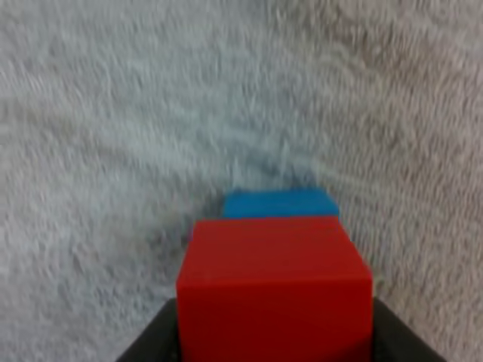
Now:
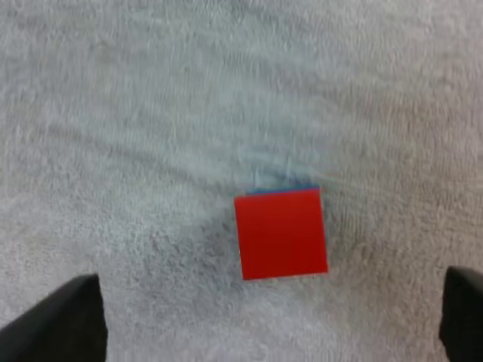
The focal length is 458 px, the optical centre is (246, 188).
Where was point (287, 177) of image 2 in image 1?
[281, 172]
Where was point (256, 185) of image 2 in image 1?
[235, 181]
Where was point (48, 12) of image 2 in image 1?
out of view
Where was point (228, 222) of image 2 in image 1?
[189, 232]
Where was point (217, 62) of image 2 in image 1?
out of view
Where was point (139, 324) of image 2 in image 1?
out of view
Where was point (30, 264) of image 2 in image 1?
out of view
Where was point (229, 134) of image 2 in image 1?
[195, 100]
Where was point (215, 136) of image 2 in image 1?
[174, 101]
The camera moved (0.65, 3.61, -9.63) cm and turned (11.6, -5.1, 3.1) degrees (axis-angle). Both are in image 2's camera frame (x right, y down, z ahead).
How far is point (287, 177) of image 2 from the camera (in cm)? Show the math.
Match in image 1: (281, 172)
Lens distortion: small
With the camera's turn undone = (281, 172) rotated by (-11.6, 5.1, -3.1) degrees = (325, 263)
Shift in y = 263 - 177 = 86 px
Pixels from centre = 263 - 188 = 75 px
Depth = (focal length * move down - pixels from centre * move ahead) / shift = (458 * 3.61 - 75 * (-9.63)) / 86 = (1653.38 - (-722.25)) / 86 = 2375.63 / 86 = 27.6 cm
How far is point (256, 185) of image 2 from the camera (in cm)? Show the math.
Match in image 1: (235, 181)
Lens distortion: small
With the camera's turn undone = (235, 181) rotated by (-11.6, 5.1, -3.1) degrees = (278, 274)
Shift in y = 274 - 185 = 89 px
Pixels from centre = 274 - 188 = 86 px
Depth = (focal length * move down - pixels from centre * move ahead) / shift = (458 * 3.61 - 86 * (-9.63)) / 89 = (1653.38 - (-828.18)) / 89 = 2481.56 / 89 = 27.9 cm
